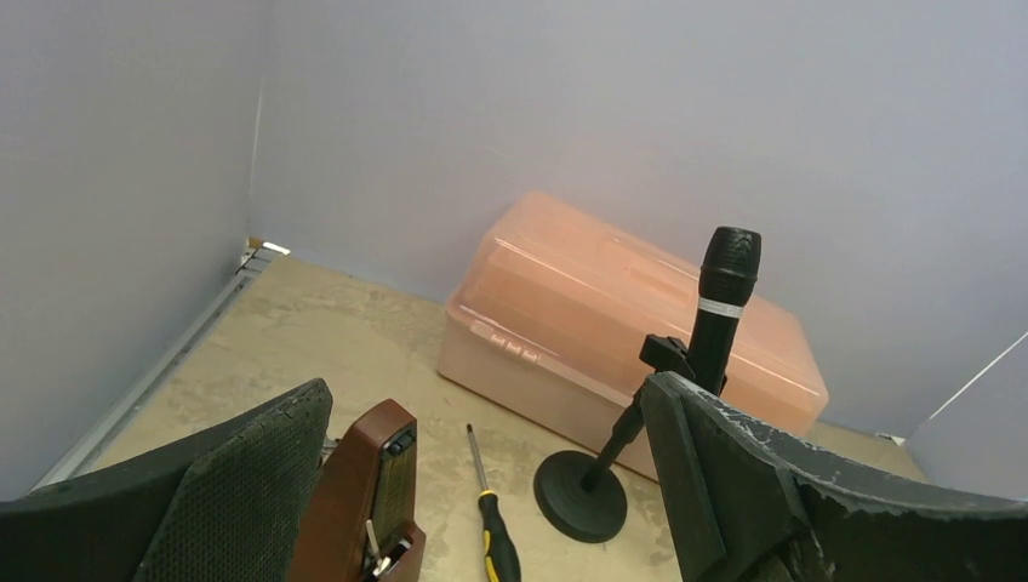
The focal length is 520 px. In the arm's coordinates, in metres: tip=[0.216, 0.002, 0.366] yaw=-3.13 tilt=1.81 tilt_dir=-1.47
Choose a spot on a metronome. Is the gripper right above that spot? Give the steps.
Metronome: at (370, 497)
Spot straight below the gripper: below the image
Gap right in the image: about -0.019 m
Gap up in the image: about 0.098 m
Image right, in the arm's axes = (cos(yaw), sin(yaw)) = (cos(-3.13), sin(-3.13)) = (-1.000, -0.012)
Image up, in the arm's axes = (-sin(yaw), cos(yaw)) = (0.012, -1.000)
Move = gap right * image right + gap up * image up = -0.019 * (-1.000, -0.012) + 0.098 * (0.012, -1.000) = (0.020, -0.098) m
New position = tip + move = (0.216, 0.002) + (0.020, -0.098) = (0.236, -0.096) m
Length of the move = sqrt(0.020^2 + (-0.098)^2) = 0.100 m
Lined up (within 0.02 m)? 0.100 >= 0.02, so no
